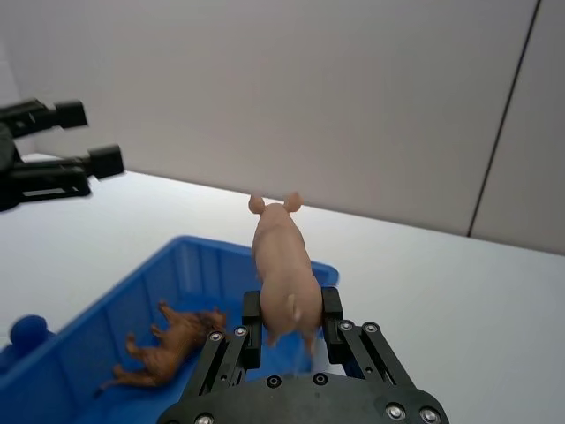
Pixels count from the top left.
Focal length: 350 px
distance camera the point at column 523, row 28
About 15.8 in.
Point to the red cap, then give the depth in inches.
This photo doesn't show any red cap.
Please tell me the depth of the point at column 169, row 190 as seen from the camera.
25.5 in.
